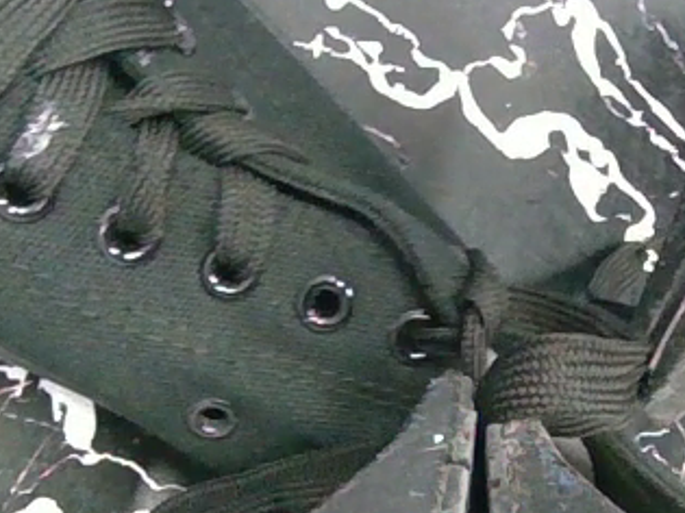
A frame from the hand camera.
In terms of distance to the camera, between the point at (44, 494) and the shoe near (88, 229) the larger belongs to the point at (44, 494).
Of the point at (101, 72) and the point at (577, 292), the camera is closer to the point at (101, 72).
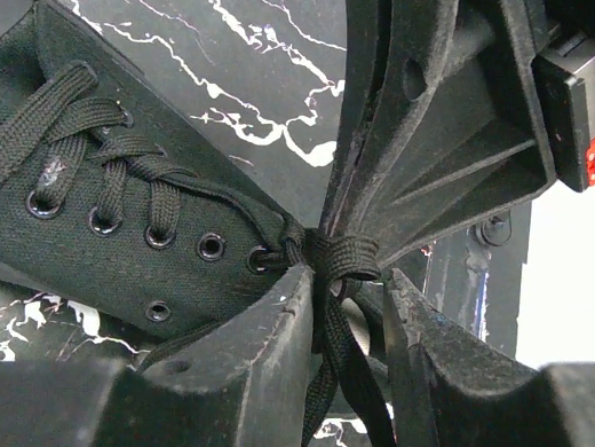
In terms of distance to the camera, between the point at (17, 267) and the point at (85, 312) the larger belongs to the point at (85, 312).
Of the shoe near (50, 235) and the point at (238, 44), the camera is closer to the shoe near (50, 235).
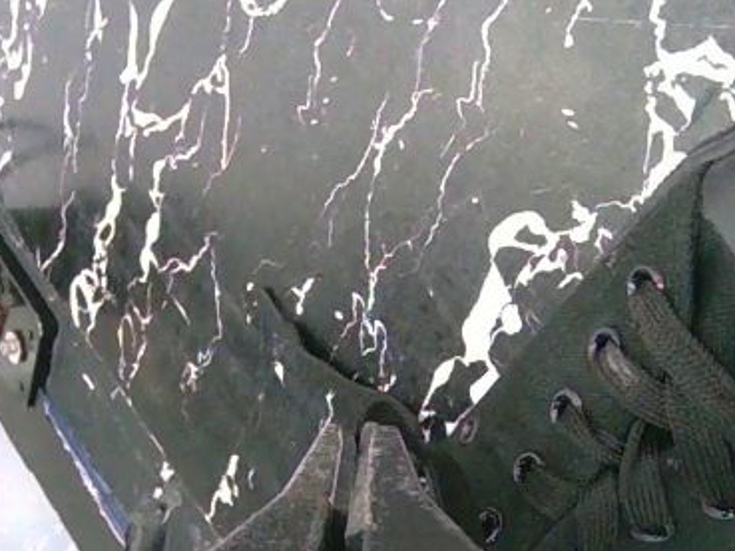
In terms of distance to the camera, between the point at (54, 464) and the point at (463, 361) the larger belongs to the point at (54, 464).
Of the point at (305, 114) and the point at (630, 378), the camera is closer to the point at (630, 378).
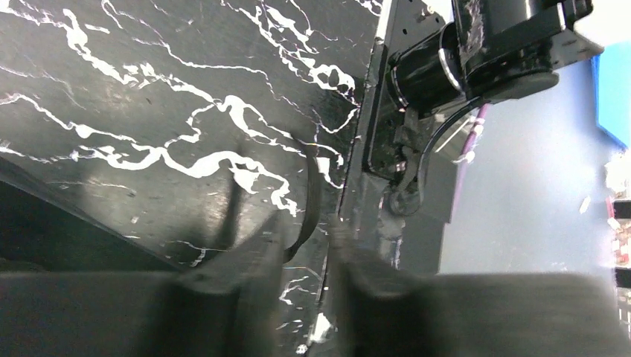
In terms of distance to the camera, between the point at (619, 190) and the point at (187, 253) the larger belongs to the point at (619, 190).
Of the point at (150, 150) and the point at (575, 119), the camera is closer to the point at (150, 150).
